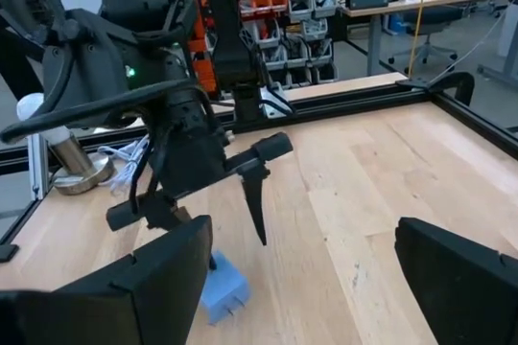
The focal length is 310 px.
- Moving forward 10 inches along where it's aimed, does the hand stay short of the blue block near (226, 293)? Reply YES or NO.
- NO
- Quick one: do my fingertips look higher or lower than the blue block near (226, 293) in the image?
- higher
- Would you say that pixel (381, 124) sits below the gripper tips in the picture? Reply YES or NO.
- NO
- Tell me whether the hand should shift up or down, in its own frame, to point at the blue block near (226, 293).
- down
